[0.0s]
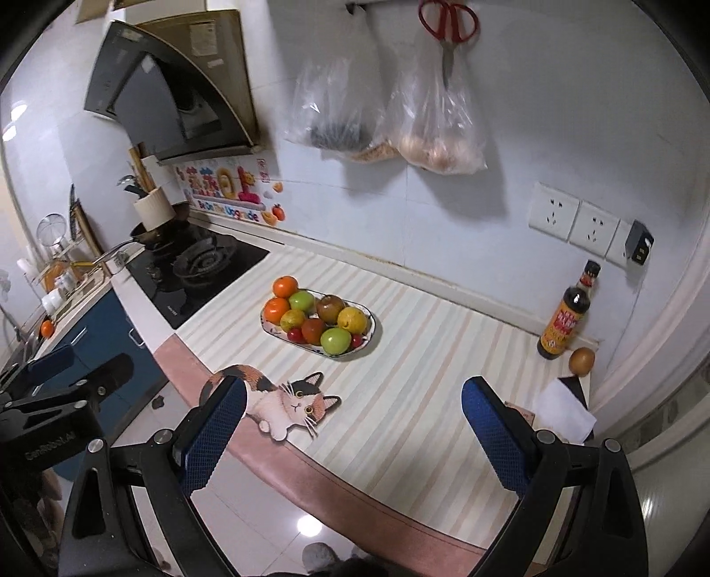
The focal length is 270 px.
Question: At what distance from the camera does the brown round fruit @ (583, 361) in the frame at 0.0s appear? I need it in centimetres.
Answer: About 43.0 cm.

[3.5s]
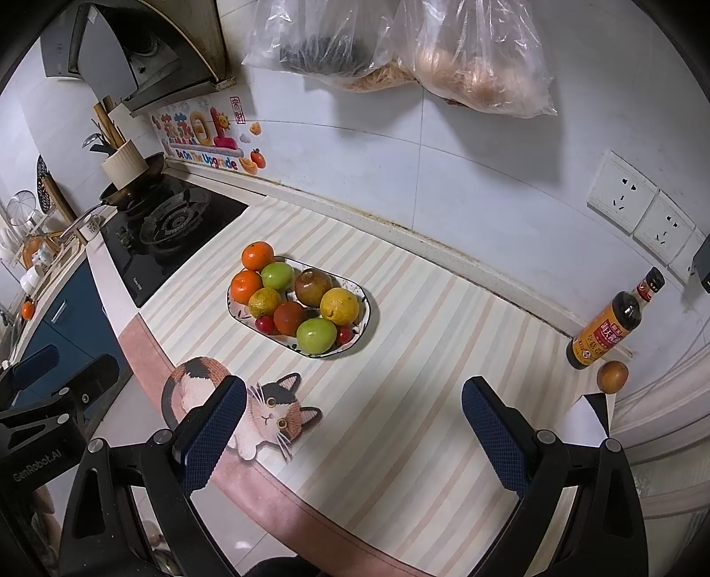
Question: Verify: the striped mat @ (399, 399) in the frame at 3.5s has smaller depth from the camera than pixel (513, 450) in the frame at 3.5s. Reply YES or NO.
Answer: NO

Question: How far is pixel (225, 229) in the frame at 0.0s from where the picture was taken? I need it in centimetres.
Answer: Looks like 106.2 cm.

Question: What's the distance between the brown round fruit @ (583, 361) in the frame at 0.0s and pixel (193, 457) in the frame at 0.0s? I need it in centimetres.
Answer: My estimate is 66.3 cm.

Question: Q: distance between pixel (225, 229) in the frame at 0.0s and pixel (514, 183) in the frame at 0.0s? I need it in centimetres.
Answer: It comes to 107.9 cm.

